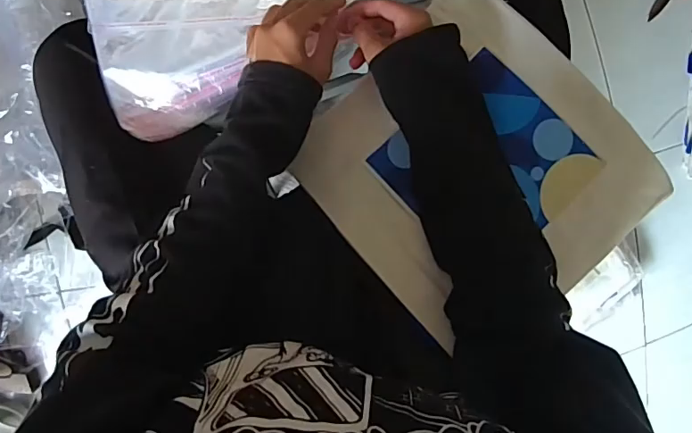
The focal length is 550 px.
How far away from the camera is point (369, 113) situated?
0.497 metres

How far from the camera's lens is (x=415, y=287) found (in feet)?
1.478

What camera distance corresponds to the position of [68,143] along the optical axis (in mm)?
487

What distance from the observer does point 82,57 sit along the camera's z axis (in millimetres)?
493

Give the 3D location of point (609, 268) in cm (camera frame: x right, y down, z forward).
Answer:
(50.3, 11.5, 96.2)

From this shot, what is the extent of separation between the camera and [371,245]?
469 millimetres

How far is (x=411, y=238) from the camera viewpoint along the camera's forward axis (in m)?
0.461

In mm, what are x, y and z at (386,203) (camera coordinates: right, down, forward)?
(35, -11, 475)

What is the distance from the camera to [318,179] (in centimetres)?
50.3

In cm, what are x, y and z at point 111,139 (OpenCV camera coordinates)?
(-22.3, -6.8, 48.5)

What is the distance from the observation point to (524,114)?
466 mm

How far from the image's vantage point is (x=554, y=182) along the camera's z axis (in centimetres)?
45.0

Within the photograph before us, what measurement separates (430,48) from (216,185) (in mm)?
211

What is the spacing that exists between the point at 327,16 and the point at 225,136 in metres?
0.150
